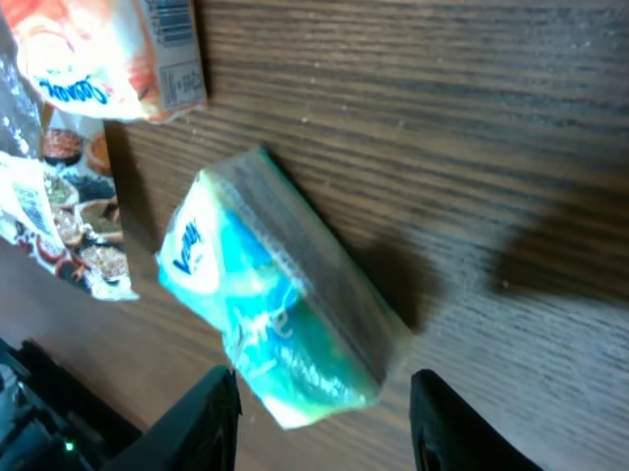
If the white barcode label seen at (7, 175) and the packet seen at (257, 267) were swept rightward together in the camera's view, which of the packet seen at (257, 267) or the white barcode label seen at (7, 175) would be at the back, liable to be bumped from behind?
the white barcode label

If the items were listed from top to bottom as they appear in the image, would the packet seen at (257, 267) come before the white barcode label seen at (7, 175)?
no

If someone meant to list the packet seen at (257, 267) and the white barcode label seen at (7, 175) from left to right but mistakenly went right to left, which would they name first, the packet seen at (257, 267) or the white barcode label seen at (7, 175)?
the packet

